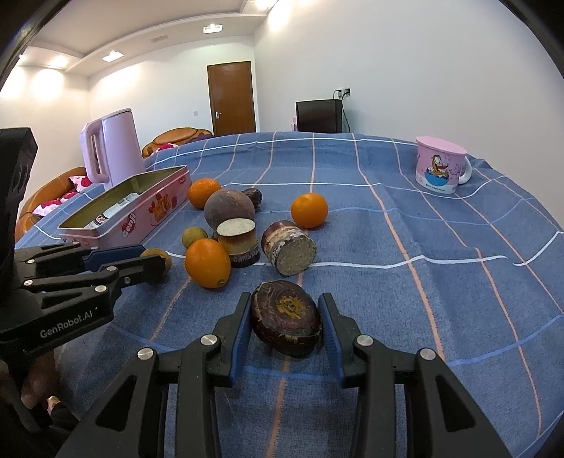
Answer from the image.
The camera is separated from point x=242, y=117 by 378.6 centimeters.
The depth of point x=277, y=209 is 25.4 centimeters.
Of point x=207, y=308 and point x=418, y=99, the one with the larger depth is point x=418, y=99.
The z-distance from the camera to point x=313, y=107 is 162.6 centimeters.
